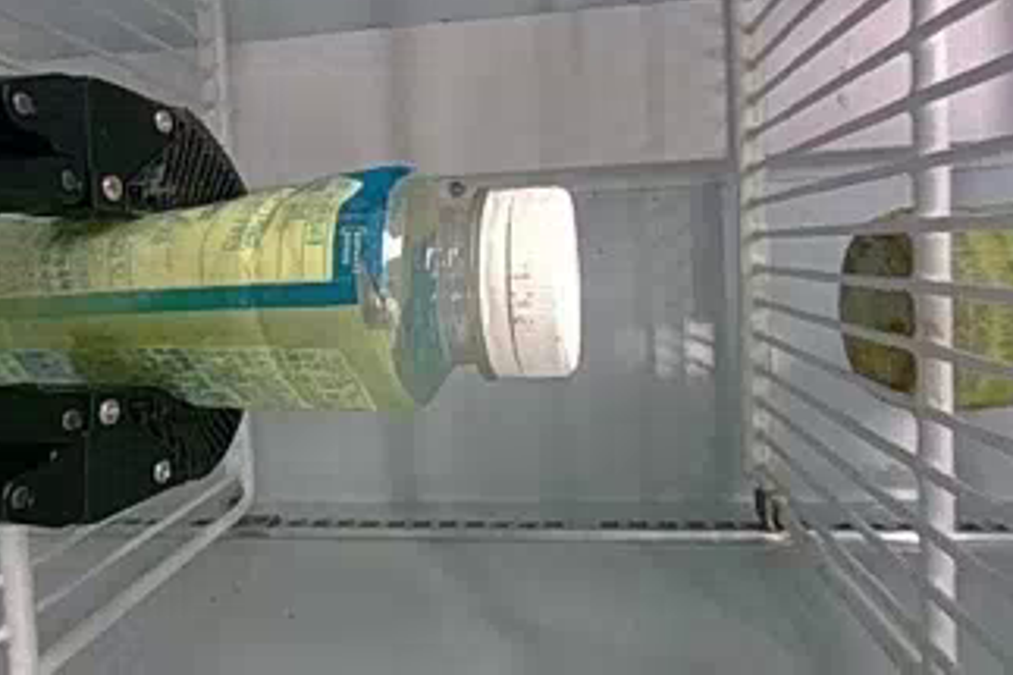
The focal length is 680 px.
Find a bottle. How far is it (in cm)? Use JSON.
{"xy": [286, 299], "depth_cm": 14.2}
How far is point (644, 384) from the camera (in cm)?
37.1
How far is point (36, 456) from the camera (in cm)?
12.3
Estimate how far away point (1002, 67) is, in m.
0.149
